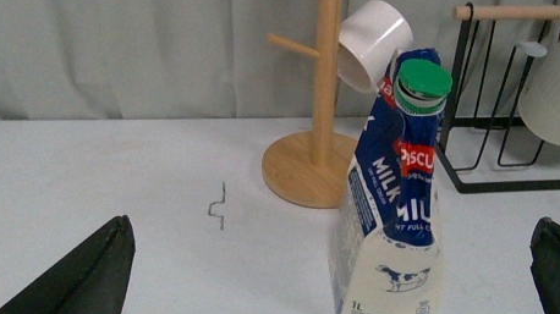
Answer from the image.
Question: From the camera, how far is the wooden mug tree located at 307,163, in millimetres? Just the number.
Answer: 515

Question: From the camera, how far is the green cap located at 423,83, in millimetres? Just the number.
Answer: 266

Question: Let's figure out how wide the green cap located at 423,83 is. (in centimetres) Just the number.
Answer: 2.8

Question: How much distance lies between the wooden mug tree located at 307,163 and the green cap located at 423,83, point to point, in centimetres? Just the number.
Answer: 26.2

